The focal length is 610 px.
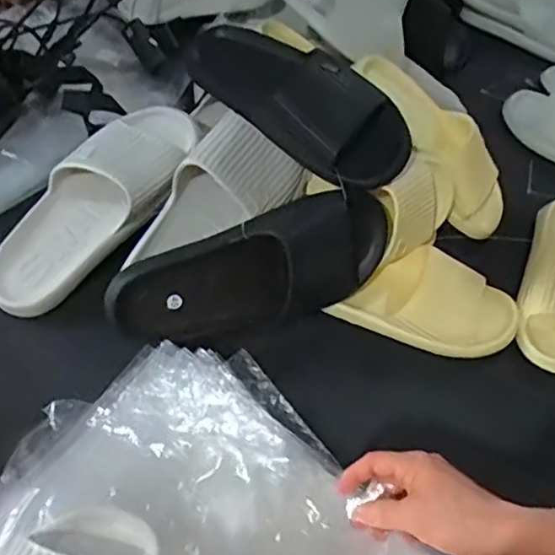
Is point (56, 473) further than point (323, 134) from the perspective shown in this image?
No

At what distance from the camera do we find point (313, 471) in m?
0.509

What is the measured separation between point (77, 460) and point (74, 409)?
4.4 centimetres

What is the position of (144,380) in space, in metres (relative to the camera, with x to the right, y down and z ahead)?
(-0.118, 0.092, 0.544)

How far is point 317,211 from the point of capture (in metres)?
0.592

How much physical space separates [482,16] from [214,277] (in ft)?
2.708

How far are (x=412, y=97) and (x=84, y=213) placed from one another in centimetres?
40.2

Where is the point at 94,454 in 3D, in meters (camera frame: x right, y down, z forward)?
(-0.142, 0.137, 0.475)

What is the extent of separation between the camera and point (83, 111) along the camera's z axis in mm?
760

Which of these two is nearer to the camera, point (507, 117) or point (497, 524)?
point (497, 524)

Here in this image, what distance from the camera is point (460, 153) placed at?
72.2 cm

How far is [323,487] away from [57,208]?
40.2 centimetres

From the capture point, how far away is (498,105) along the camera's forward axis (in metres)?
0.942

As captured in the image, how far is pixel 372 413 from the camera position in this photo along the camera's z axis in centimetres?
60.5

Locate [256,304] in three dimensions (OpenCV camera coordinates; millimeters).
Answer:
(-20, 26, 589)

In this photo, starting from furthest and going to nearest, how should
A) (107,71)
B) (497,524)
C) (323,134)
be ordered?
1. (107,71)
2. (323,134)
3. (497,524)

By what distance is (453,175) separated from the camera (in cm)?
70.0

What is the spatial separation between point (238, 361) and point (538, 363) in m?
0.318

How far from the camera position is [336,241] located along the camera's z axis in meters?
0.585

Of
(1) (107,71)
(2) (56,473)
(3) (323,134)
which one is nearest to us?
(2) (56,473)

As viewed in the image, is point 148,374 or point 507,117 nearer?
point 148,374

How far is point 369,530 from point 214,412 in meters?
0.157

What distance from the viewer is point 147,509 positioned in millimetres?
459
